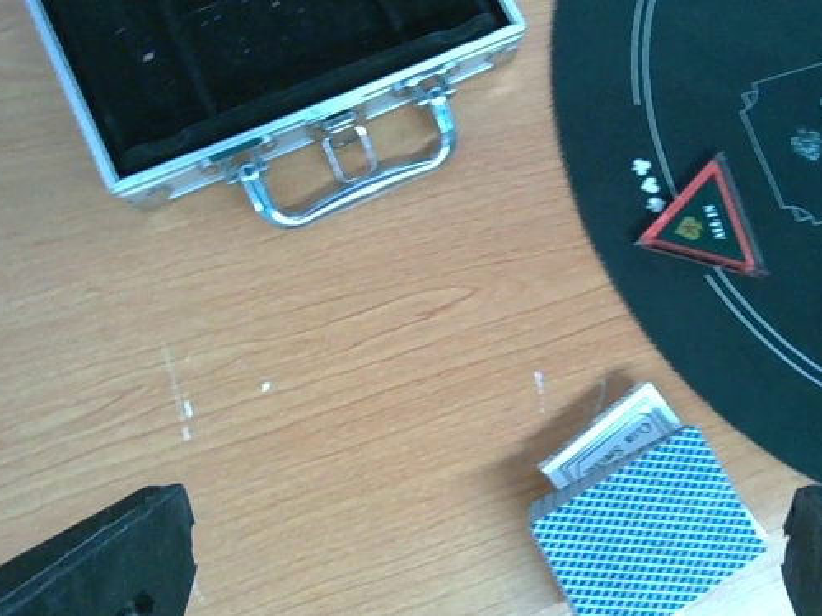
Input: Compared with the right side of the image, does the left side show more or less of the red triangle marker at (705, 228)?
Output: less
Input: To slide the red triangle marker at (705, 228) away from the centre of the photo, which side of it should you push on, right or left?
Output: left
